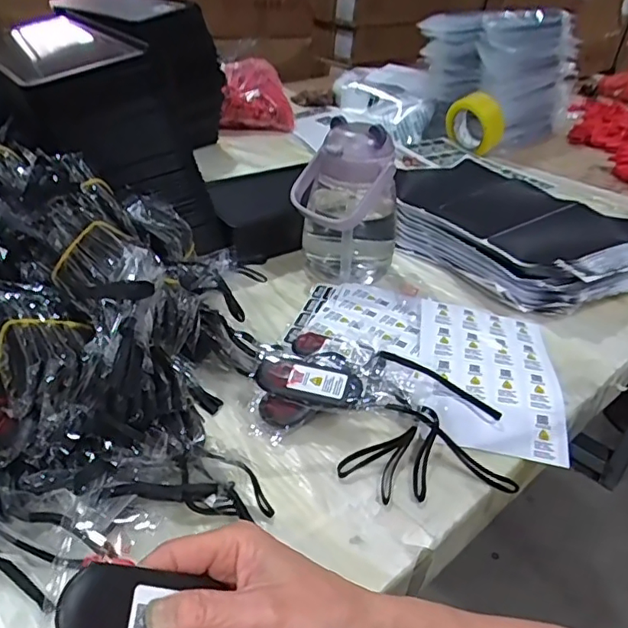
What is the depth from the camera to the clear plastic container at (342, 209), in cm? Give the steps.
Edge pixels: (341, 116), (340, 281)
True size parallel to the image plane ≈ 20.7 cm
Size in pixels = √((341 - 340)² + (281 - 116)²) = 165 px
Focal length ≈ 550 px
Distance = focal length × true size / size in pixels = 550 × 20.7 / 165 = 69.0 cm
